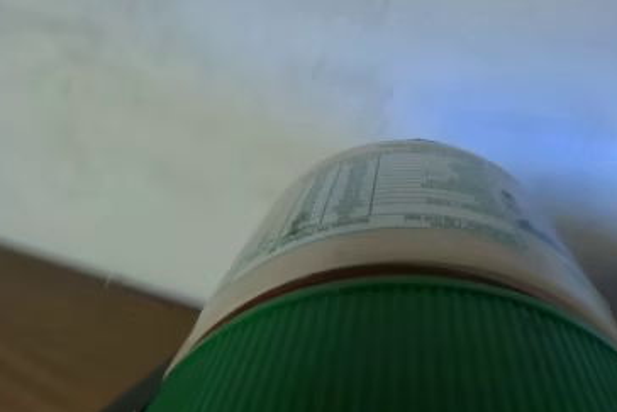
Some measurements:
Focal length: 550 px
Question: Pulled directly away from the camera, would the ribbed green cap near [402, 382] lead the way ahead of the printed label near [394, 204]?
Answer: no

Question: Assuming they are the same real size, which would fill less of this camera's frame, the ribbed green cap near [402, 382] or the printed label near [394, 204]?
Answer: the printed label

Question: Which is nearer to bumping into the top border of the picture: the printed label near [394, 204] or the ribbed green cap near [402, 382]?
Answer: the printed label

